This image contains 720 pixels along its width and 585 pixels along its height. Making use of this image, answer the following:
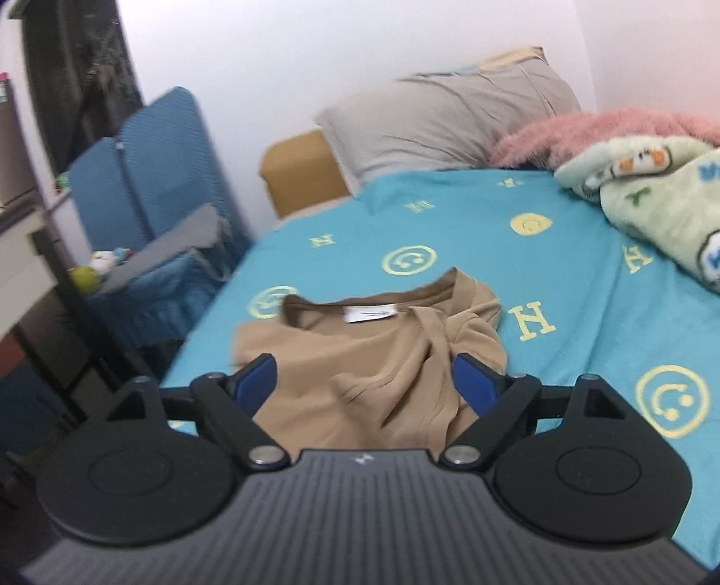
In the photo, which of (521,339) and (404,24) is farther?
(404,24)

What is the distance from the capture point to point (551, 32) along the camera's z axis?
69.9 cm

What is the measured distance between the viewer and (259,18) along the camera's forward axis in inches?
29.76

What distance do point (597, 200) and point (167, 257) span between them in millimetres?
969

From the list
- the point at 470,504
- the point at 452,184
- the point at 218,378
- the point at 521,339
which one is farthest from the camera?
the point at 452,184

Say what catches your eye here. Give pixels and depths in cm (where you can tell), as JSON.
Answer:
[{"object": "pink fuzzy blanket", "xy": [599, 131], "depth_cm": 42.1}, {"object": "green cartoon blanket", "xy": [653, 203]}, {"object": "shirt", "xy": [374, 356], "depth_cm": 25.6}]

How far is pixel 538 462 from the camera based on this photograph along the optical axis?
0.05 meters

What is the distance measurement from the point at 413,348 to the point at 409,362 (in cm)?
1.5

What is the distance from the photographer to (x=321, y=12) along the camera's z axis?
745 mm

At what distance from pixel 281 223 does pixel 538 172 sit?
599mm

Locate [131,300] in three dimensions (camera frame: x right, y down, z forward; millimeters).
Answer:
(-678, 58, 788)

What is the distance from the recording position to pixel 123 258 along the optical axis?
1.02 m

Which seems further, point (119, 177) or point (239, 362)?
point (119, 177)

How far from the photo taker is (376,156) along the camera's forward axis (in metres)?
0.73

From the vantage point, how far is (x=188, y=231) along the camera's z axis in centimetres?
91.5

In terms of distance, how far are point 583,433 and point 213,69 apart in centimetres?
120.8

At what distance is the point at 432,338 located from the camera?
0.24 metres

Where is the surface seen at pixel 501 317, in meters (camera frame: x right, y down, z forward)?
(0.134, 0.036, 0.313)
